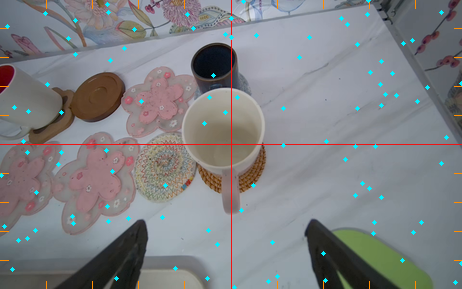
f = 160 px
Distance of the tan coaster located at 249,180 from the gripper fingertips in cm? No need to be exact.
The gap is 15 centimeters.
